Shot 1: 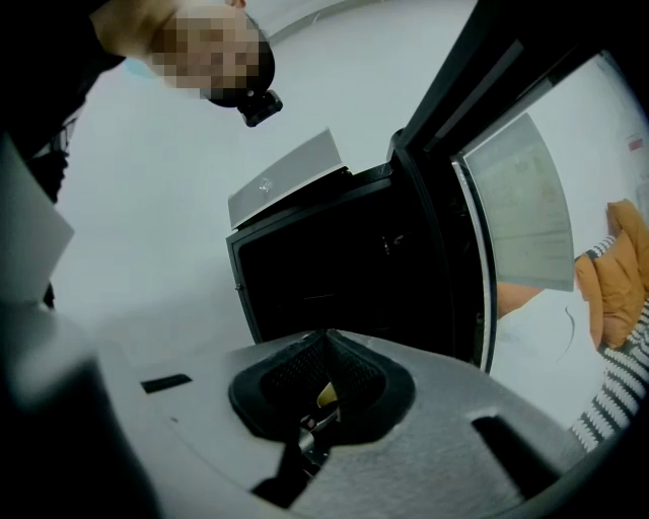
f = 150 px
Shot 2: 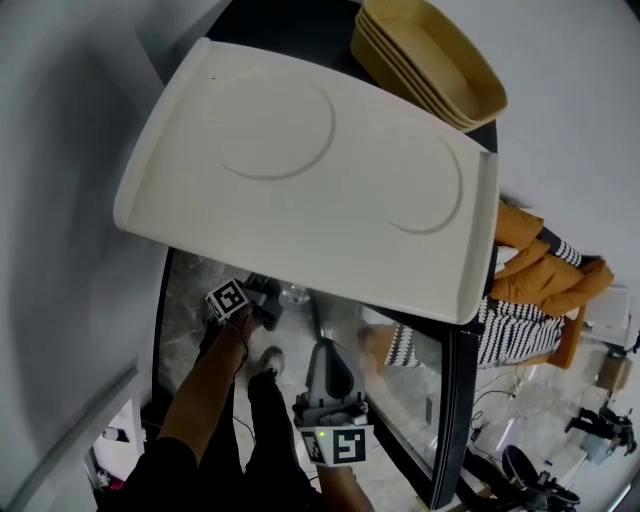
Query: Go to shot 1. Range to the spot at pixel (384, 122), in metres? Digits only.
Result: 0.456
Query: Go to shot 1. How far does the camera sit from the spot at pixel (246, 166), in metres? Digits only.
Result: 0.662
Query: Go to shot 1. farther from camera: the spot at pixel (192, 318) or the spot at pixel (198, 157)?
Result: spot at pixel (198, 157)
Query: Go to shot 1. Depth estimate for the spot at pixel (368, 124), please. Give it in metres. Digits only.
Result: 0.479
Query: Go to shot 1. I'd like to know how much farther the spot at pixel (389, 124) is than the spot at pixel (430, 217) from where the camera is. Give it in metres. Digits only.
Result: 0.334
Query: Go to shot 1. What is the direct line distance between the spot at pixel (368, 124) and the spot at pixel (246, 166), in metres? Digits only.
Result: 0.601
